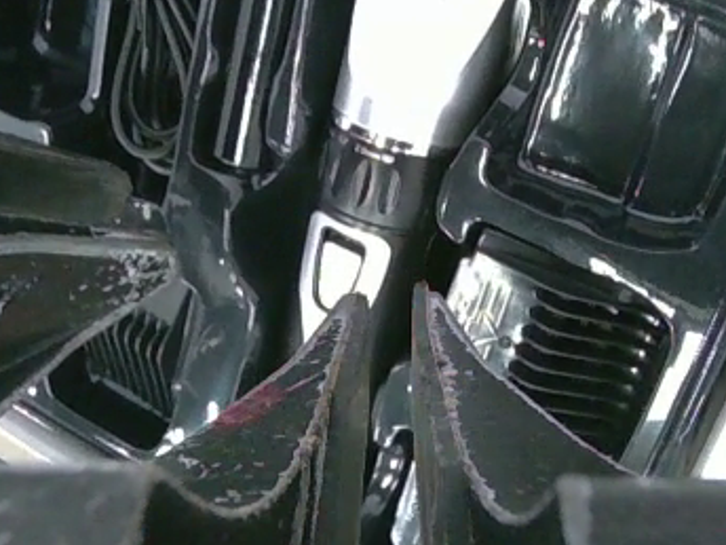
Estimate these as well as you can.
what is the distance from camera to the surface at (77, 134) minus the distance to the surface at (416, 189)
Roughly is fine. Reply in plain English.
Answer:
The surface at (77, 134) is 5 centimeters farther back.
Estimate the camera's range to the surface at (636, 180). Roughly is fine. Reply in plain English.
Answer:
Its depth is about 18 centimeters.
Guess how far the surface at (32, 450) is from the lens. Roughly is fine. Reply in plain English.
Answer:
The camera is 28 centimeters from the surface at (32, 450).
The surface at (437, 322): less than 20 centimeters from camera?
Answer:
yes
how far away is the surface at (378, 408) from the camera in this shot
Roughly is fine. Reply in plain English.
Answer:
The depth is 22 centimeters.
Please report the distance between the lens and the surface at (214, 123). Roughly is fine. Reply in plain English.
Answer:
I'd estimate 22 centimeters.
